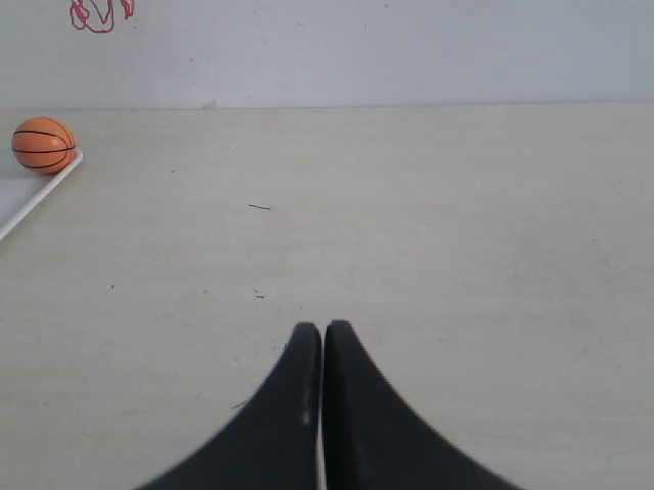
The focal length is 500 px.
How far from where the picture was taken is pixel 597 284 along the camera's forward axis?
375 mm

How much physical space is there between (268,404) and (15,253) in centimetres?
44.0

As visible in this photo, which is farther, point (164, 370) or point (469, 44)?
point (469, 44)

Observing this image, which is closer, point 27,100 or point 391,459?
point 391,459

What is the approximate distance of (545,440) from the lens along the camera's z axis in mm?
277

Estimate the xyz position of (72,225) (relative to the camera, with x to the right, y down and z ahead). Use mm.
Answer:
(-235, 1, 470)

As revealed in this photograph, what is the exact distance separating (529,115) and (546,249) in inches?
10.91

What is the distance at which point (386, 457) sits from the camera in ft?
0.217

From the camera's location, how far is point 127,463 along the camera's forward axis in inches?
10.91

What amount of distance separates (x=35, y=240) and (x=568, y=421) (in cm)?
44.0

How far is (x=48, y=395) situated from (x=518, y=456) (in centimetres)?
27.9

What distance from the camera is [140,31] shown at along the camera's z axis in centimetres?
64.3

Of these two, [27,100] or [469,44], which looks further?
[27,100]

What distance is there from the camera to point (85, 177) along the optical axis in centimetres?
54.5

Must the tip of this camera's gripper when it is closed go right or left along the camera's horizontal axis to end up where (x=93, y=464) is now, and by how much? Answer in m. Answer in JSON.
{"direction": "left", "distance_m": 0.126}

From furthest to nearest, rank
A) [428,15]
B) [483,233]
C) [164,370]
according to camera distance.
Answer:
[428,15] → [483,233] → [164,370]

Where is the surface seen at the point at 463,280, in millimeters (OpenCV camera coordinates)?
(105, 43, 384)

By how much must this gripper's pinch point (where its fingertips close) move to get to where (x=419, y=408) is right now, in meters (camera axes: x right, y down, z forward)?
(0.055, 0.076, 0.176)

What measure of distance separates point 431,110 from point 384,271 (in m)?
0.328

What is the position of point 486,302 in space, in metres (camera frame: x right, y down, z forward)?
(0.116, 0.056, 0.364)

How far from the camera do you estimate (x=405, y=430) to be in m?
0.074

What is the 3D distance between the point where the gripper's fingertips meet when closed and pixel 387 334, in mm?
232

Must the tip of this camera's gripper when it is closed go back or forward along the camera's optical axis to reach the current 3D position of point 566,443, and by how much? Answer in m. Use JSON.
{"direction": "forward", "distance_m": 0.155}

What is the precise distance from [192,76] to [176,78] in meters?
0.023

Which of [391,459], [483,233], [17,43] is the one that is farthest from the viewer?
[17,43]

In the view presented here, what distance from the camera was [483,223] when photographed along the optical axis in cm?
44.5

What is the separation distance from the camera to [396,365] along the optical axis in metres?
0.321
